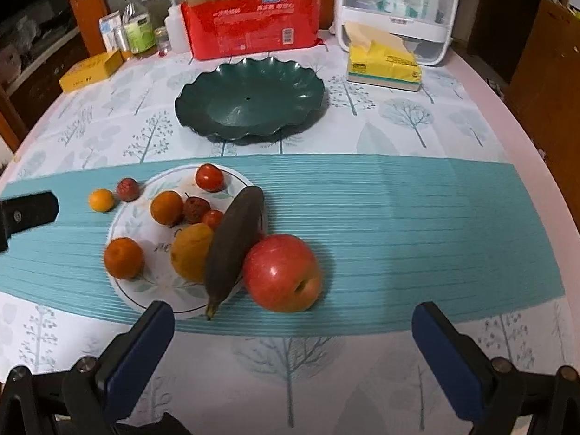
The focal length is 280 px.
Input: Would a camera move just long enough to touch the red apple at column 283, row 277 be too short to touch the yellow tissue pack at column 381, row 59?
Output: Yes
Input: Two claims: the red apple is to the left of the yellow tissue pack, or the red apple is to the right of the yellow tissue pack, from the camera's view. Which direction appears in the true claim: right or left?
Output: Left
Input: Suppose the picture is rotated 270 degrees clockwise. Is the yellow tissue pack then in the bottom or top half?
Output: Top
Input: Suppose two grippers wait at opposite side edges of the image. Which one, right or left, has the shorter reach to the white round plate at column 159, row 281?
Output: Left
